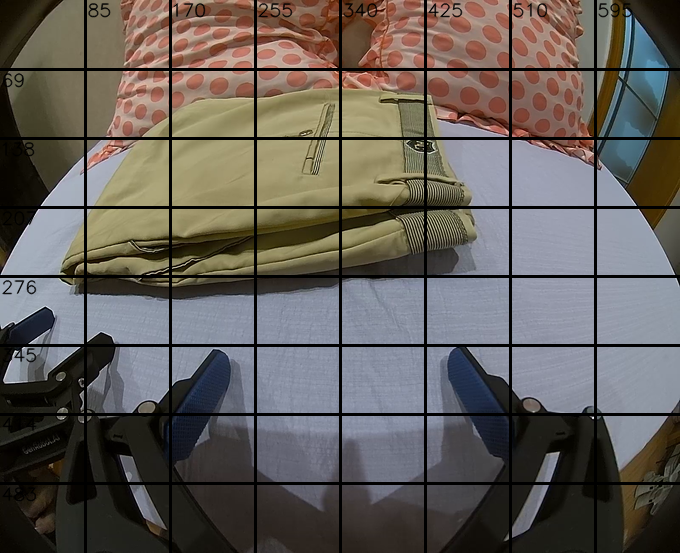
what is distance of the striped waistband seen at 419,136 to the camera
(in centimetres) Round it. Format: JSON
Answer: {"answer_cm": 19}
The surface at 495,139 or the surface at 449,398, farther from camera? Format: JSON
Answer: {"answer": "surface at 495,139"}
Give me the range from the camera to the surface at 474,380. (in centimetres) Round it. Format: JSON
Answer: {"answer_cm": 8}
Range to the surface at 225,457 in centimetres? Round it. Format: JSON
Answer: {"answer_cm": 9}
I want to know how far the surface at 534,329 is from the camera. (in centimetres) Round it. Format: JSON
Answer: {"answer_cm": 12}
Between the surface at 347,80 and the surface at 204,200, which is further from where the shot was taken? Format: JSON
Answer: {"answer": "surface at 347,80"}
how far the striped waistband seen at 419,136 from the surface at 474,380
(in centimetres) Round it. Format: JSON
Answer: {"answer_cm": 19}
